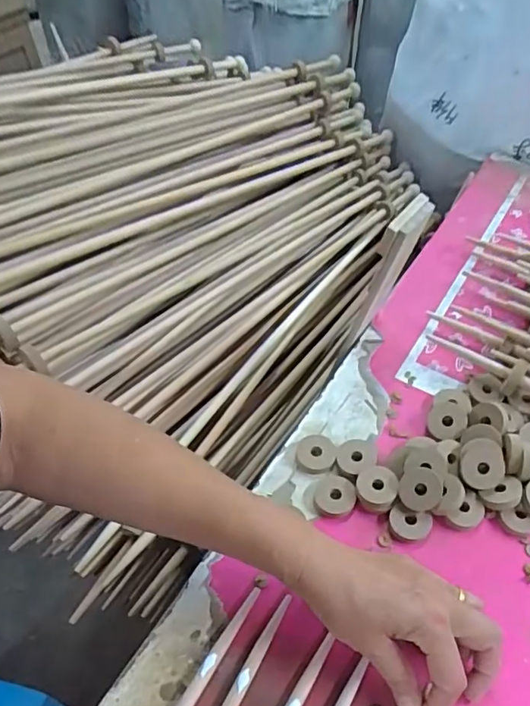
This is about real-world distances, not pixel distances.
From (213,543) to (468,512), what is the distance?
21.1 cm

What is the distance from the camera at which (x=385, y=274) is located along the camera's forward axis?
477 mm

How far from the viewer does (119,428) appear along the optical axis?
1.139 feet

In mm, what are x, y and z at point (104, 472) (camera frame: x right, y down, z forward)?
(-100, 79, 340)

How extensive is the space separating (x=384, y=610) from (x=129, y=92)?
2.498ft

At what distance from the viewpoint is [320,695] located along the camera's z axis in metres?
0.331

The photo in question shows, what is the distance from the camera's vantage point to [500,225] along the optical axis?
65.0 centimetres

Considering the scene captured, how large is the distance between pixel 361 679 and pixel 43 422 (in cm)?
27.1

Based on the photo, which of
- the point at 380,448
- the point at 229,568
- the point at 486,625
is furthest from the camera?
the point at 380,448

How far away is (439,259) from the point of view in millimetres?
614

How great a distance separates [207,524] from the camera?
0.333 m

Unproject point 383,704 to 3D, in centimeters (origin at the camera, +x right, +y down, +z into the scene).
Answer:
(8.2, 24.5, 32.6)

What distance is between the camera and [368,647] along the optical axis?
12.32 inches

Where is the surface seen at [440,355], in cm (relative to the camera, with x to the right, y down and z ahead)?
(17.7, 0.8, 53.3)

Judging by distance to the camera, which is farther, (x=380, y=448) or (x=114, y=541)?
(x=114, y=541)

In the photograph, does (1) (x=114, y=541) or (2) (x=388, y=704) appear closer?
(2) (x=388, y=704)

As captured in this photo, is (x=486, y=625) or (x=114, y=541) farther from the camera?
(x=114, y=541)

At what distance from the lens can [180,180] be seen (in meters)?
0.718

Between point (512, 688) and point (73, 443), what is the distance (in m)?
0.343

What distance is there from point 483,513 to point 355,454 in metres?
0.117

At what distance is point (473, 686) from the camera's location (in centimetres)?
32.0

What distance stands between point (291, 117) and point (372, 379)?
45.4 centimetres

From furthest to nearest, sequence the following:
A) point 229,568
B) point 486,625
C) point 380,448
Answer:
point 380,448, point 229,568, point 486,625
